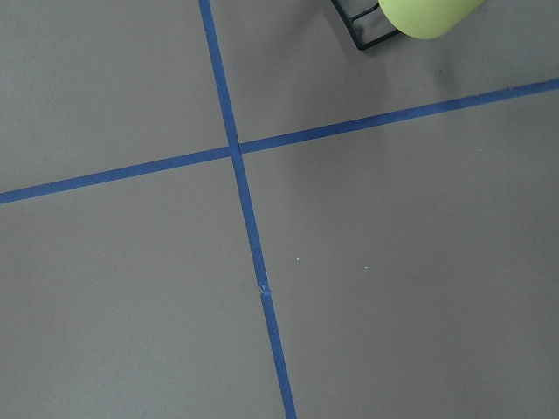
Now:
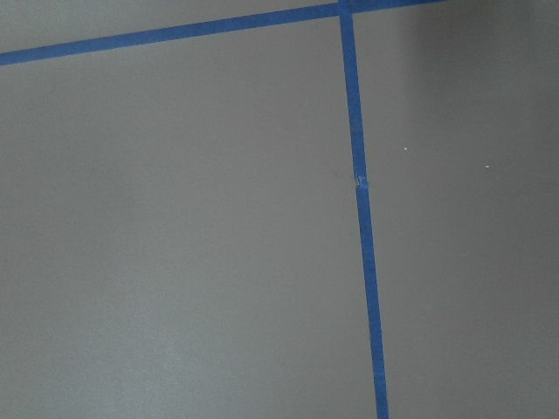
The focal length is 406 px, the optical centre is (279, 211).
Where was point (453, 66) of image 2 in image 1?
[328, 189]
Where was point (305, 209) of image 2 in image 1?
[219, 318]
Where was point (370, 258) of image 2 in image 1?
[280, 355]
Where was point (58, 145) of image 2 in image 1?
out of view
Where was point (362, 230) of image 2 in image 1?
[269, 331]
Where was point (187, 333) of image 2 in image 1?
out of view
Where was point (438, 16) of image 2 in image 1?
[310, 151]
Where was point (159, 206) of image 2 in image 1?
[89, 328]
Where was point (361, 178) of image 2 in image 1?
[264, 287]
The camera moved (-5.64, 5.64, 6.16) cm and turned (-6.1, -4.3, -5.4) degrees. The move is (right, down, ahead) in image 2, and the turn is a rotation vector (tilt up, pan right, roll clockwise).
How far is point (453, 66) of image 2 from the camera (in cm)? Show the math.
Same point in image 1: (328, 189)
Lens distortion: small
Without the rotation = (328, 189) rotated by (6.1, 4.3, 5.4) degrees = (364, 151)
Disparity in x = 364 − 453 = -89 px
Pixels from centre = 364 − 279 = 85 px
Depth = (focal length × move right − pixels from centre × move ahead) / disparity = (406 × (-5.64) − 85 × 6.16) / (-89) = (-2289.84 − 523.6) / (-89) = -2813.44 / (-89) = 31.6 cm
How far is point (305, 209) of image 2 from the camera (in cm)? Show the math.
Same point in image 1: (219, 318)
Lens distortion: small
Without the rotation = (219, 318) rotated by (6.1, 4.3, 5.4) degrees = (243, 268)
Disparity in x = 243 − 305 = -62 px
Pixels from centre = 243 − 279 = -36 px
Depth = (focal length × move right − pixels from centre × move ahead) / disparity = (406 × (-5.64) − (-36) × 6.16) / (-62) = (-2289.84 − (-221.76)) / (-62) = -2068.08 / (-62) = 33.4 cm
